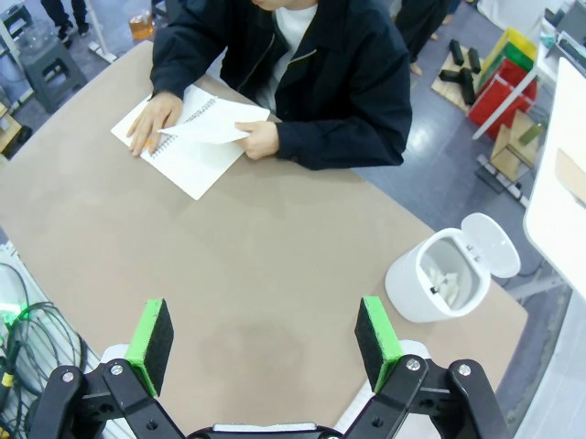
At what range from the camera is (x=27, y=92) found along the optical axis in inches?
63.85

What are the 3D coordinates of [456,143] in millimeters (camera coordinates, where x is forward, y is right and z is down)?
(1872, 1021, -530)

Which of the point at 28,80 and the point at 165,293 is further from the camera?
the point at 28,80

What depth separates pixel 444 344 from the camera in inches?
22.37

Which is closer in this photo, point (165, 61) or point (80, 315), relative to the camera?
point (80, 315)

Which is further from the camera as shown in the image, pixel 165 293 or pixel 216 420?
pixel 165 293

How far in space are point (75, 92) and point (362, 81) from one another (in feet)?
6.401

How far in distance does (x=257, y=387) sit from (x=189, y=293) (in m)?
0.200

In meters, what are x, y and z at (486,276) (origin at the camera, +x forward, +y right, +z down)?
(0.478, 0.316, 0.080)

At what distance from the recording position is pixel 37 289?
0.637 meters

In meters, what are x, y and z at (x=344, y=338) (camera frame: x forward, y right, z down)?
(0.557, 0.090, 0.195)

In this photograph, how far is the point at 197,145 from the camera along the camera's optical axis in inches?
25.66

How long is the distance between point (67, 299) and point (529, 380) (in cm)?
208.6

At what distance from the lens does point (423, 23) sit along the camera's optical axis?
1.526 metres

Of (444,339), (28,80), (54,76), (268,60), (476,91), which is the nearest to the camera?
(444,339)

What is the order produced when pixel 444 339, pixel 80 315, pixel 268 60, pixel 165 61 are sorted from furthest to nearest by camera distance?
pixel 268 60 > pixel 165 61 > pixel 444 339 > pixel 80 315

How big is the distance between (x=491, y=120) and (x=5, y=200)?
2281 millimetres

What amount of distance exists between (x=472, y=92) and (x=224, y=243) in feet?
7.136

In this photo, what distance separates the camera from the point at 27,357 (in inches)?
22.88

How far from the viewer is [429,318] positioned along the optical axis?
0.509 metres

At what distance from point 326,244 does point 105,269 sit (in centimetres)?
41.6

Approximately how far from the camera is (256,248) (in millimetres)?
595

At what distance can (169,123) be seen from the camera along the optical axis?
0.639m
